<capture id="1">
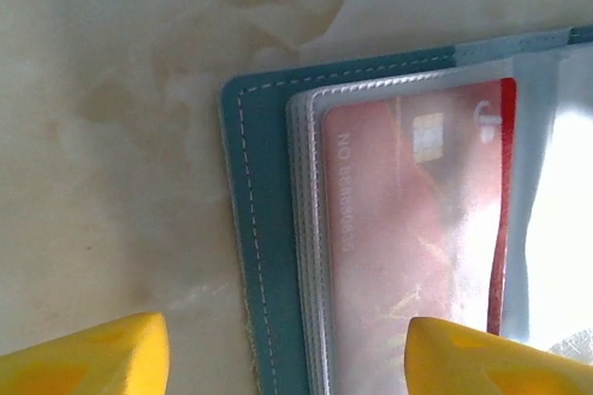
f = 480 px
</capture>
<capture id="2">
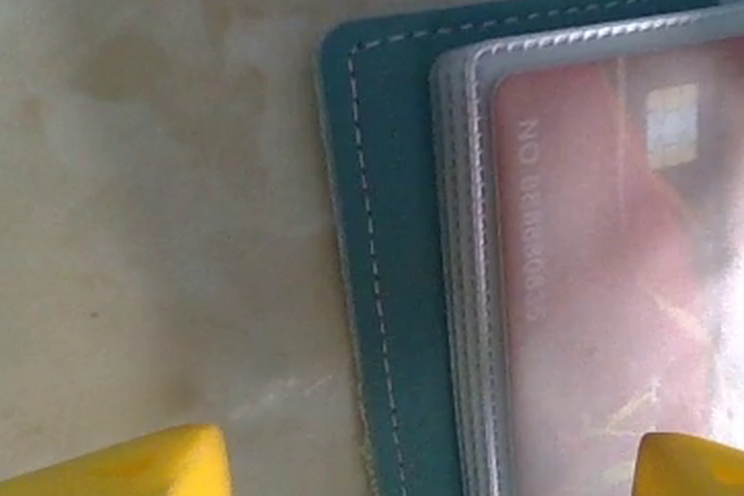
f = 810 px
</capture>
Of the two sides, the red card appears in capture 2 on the right.
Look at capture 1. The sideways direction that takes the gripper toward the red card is right.
